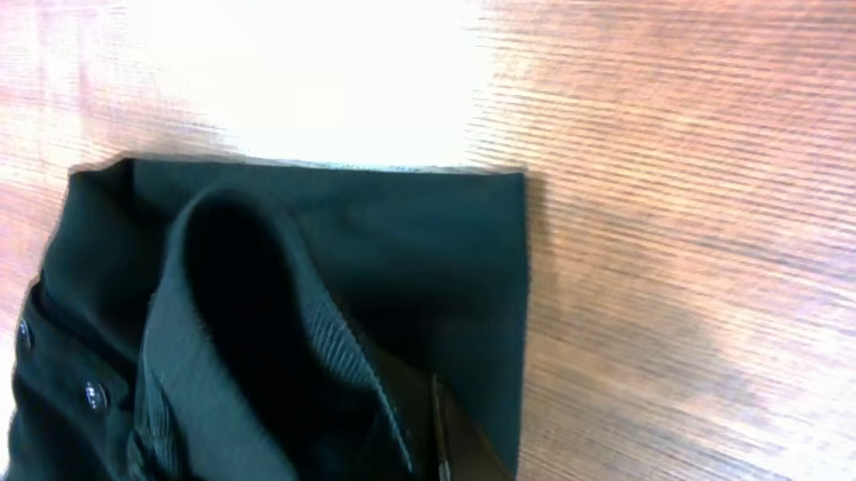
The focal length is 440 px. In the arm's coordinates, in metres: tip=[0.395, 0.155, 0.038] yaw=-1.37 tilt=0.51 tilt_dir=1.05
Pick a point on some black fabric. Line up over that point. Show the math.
Black fabric: pixel (364, 266)
Going straight down, the gripper lands at: (478, 338)
Gap right in the image: about -0.041 m
Gap up in the image: about 0.020 m
Image right, in the arm's axes = (cos(yaw), sin(yaw)) = (cos(-1.37), sin(-1.37)) = (0.199, -0.980)
Image up, in the arm's axes = (-sin(yaw), cos(yaw)) = (0.980, 0.199)
Move = gap right * image right + gap up * image up = -0.041 * (0.199, -0.980) + 0.020 * (0.980, 0.199) = (0.011, 0.044) m
New position = tip + move = (0.395, 0.155) + (0.011, 0.044) = (0.406, 0.199) m
Distance to move = sqrt(0.011^2 + 0.044^2) = 0.045 m
Already lined up (within 0.02 m)? 0.045 >= 0.02, so no
